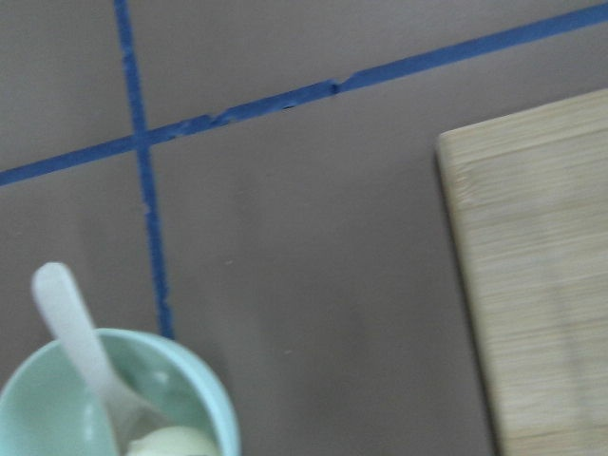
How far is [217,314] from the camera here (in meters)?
0.27

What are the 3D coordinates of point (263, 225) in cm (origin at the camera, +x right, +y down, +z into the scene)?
(-2.5, -0.1, 26.5)

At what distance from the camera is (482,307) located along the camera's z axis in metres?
0.22

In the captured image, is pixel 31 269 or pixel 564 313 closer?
pixel 564 313

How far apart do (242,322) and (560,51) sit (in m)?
0.23

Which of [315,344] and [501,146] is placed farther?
[315,344]

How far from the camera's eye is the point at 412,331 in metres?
0.24

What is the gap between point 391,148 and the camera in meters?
0.25

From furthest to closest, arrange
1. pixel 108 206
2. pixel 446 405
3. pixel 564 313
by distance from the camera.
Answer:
pixel 108 206 > pixel 446 405 > pixel 564 313

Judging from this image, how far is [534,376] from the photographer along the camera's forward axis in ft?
0.71

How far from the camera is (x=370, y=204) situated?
253mm

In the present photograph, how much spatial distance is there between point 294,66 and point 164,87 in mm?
86

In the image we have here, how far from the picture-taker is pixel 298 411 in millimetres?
254

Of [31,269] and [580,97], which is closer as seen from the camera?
[580,97]

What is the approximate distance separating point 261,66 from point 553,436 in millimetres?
257

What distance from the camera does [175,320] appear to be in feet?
0.89

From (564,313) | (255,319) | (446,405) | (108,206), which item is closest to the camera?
(564,313)

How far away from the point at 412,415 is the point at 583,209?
139mm

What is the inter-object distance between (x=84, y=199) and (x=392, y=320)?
0.21m

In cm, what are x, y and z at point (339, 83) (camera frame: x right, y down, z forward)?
(2.0, -8.5, 26.0)

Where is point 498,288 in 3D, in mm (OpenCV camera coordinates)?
(98, 31, 222)

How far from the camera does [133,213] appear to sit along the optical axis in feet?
0.93

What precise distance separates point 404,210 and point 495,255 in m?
0.05
